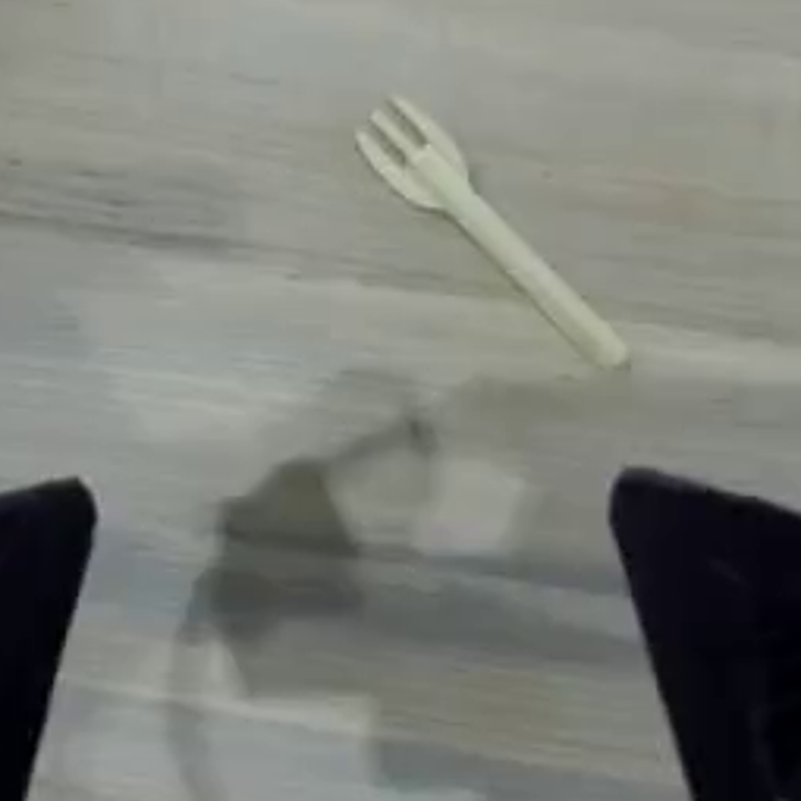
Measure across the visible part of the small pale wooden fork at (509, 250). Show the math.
Physical span ≈ 11.4 cm
Endpoints: (371, 112), (624, 365)
Apparent span = √((624 − 371)² + (365 − 112)²) = 358 px
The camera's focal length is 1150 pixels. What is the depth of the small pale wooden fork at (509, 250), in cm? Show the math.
Depth = focal length × physical span / apparent span = 1150 × 11.4 / 358 = 36.6 cm
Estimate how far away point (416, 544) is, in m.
0.370
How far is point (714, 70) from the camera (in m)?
0.368
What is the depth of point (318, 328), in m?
0.372
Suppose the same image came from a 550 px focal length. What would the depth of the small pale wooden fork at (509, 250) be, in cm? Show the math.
Depth = focal length × physical span / apparent span = 550 × 11.4 / 358 = 17.5 cm
